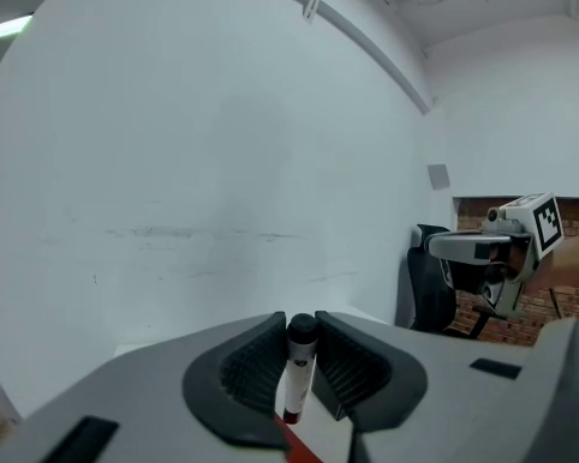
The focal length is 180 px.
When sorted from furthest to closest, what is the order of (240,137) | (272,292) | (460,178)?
(460,178) → (272,292) → (240,137)

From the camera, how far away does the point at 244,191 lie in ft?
1.492

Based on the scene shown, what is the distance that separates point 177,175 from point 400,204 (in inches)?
40.24

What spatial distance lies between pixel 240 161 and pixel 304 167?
0.203 m

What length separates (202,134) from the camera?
0.383 meters

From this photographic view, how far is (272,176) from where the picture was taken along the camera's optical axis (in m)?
0.491

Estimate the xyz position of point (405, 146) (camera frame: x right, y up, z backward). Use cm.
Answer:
(70.1, 51.3, -91.7)

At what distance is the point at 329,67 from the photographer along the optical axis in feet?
1.866

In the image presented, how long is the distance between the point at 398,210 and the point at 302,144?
2.217ft

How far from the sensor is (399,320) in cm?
103.6

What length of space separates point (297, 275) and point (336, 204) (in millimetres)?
286

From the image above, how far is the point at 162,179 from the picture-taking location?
351 millimetres

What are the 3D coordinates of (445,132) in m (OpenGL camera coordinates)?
(1.300, 0.828, -1.101)

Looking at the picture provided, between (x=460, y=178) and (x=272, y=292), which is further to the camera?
(x=460, y=178)

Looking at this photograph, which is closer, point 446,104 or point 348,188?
point 348,188

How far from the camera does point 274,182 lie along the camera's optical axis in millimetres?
496

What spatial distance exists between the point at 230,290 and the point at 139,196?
0.312 metres

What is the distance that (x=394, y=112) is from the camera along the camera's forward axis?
2.778ft

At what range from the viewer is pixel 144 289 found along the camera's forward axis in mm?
345

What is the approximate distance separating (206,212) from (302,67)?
1.951 feet

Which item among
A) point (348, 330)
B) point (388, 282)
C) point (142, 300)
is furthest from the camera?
point (388, 282)

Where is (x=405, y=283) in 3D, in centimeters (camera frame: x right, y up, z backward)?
(73.8, -34.1, -101.7)

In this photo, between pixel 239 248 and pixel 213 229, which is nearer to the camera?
pixel 213 229
